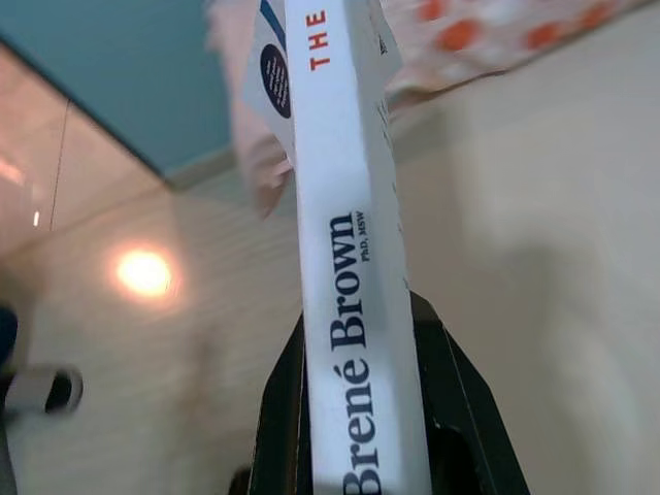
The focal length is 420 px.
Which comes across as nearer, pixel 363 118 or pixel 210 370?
pixel 363 118

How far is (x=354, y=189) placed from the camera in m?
0.073

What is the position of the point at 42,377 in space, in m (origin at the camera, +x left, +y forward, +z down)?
(0.632, 0.909, 0.298)

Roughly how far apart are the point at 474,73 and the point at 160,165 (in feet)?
2.449

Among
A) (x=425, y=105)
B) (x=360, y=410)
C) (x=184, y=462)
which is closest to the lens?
(x=360, y=410)

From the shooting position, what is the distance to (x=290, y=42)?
8.6 cm

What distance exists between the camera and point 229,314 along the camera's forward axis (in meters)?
0.886

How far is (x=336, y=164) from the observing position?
76mm

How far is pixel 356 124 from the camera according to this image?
7.7cm

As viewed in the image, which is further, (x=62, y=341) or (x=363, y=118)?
(x=62, y=341)

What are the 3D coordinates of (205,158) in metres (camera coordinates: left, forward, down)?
(0.282, 0.940, -0.191)

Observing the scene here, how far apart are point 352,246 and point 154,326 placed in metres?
0.966

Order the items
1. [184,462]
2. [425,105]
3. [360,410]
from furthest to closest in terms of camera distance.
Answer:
1. [184,462]
2. [425,105]
3. [360,410]

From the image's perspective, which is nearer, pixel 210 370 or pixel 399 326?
pixel 399 326

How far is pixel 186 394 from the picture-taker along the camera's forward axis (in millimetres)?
839

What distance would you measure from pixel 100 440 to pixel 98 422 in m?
0.038

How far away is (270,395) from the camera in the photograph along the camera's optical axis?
77mm

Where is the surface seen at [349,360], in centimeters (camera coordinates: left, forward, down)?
(-0.3, 6.5, 1.8)

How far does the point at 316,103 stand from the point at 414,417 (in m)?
0.059

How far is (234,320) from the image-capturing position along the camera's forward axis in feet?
2.870

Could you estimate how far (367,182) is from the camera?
0.073m

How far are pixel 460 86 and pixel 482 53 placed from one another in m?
0.041
